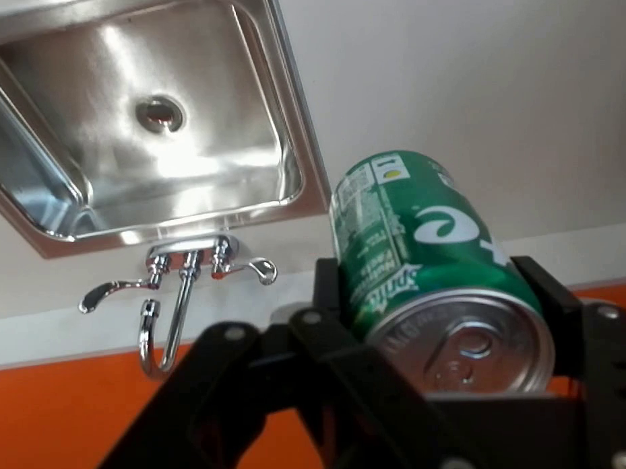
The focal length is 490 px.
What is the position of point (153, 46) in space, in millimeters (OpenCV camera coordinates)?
(-213, -252, 666)

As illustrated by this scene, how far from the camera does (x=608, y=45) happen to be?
550 mm

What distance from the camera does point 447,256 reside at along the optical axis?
13.6 centimetres

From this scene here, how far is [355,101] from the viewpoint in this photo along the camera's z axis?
0.607 meters

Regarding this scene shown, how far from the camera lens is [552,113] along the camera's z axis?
24.20 inches

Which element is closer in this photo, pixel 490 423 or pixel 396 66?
pixel 490 423

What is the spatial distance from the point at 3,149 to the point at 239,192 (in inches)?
13.18

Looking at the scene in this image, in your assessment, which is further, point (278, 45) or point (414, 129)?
point (414, 129)

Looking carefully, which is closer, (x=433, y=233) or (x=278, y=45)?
(x=433, y=233)

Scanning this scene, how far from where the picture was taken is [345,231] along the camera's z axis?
17.3cm

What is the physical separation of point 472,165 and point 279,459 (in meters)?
0.475

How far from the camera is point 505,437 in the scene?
3.23 inches

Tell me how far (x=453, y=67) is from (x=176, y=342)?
50.7 centimetres

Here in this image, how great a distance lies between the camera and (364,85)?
1.941 feet

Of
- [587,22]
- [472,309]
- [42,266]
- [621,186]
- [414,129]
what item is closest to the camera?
[472,309]

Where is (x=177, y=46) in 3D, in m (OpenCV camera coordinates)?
(-0.180, -0.252, 0.664)

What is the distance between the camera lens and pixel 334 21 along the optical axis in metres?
0.537

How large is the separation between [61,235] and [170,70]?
1.037ft

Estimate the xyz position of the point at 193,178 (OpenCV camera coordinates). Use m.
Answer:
(-0.195, -0.091, 0.811)

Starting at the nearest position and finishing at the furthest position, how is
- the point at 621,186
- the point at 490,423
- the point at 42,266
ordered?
the point at 490,423
the point at 621,186
the point at 42,266

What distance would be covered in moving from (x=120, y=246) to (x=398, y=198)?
71.7 cm

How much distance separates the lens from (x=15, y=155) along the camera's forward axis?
740 millimetres

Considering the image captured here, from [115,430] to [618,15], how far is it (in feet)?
2.797
